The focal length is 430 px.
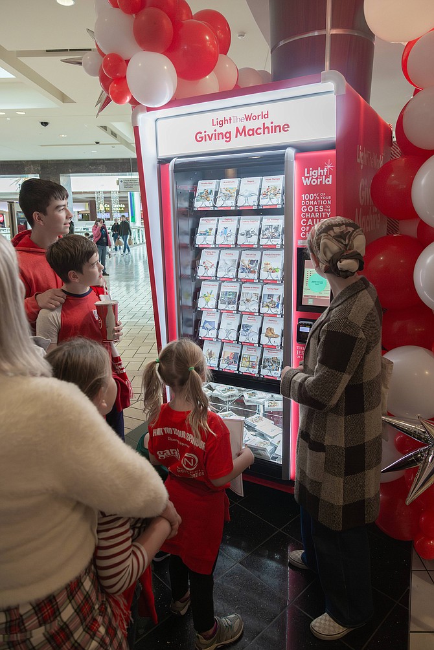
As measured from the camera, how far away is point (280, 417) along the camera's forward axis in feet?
9.61

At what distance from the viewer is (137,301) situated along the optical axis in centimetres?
932

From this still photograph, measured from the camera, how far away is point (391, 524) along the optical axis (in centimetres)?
240

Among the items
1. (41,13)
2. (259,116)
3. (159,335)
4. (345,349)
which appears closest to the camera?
(345,349)

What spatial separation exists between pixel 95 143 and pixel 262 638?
45.1 feet

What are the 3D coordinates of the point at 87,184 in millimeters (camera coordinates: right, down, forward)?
(-7299, -7936, 24031)

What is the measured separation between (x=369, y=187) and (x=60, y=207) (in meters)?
1.72

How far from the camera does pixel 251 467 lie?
9.14 feet

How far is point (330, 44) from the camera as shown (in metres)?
2.27

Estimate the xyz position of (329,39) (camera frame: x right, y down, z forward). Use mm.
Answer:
(548, -1393, 2086)

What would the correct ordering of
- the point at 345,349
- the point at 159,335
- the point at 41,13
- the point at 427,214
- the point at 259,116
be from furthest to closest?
the point at 41,13
the point at 159,335
the point at 259,116
the point at 427,214
the point at 345,349

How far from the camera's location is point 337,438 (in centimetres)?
168

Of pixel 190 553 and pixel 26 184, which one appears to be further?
pixel 26 184

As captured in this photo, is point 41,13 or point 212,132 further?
point 41,13

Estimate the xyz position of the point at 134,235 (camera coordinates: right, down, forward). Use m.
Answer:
(-5.33, -5.77, 27.61)

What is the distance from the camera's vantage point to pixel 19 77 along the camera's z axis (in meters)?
6.69

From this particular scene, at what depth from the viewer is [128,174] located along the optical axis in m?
17.0

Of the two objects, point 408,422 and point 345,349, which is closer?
point 345,349

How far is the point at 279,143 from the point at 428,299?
1128 mm

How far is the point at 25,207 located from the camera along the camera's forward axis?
227 cm

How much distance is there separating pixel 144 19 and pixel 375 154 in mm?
1490

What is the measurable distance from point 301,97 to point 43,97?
7796 mm

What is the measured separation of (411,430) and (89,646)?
1614 millimetres
